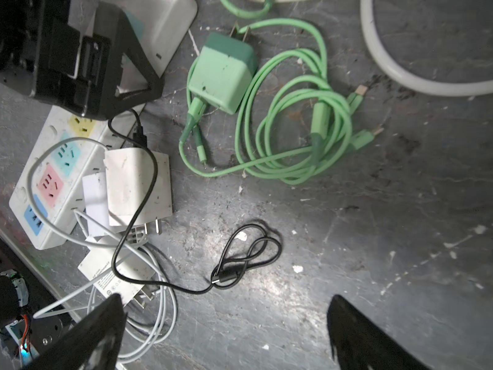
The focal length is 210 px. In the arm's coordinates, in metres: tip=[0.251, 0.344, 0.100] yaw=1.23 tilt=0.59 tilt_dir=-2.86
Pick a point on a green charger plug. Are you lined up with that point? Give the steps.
Green charger plug: pixel (222, 73)
Going straight down, the gripper lands at: (261, 251)
Offset right in the picture ≈ -0.022 m
Offset up in the picture ≈ 0.128 m
Picture right, in the arm's axes = (cos(yaw), sin(yaw)) = (cos(1.23), sin(1.23)) = (0.334, 0.942)
Picture up, in the arm's axes = (-sin(yaw), cos(yaw)) = (-0.942, 0.334)
Move = offset right × picture right + offset up × picture up = -0.022 × (0.334, 0.942) + 0.128 × (-0.942, 0.334) = (-0.128, 0.022) m
Target = tip + move = (0.251, 0.344) + (-0.128, 0.022) = (0.123, 0.366) m
Distance to move = √((-0.128)² + 0.022²) = 0.130 m
Lined up (within 0.02 m)? 0.130 ≥ 0.02, so no
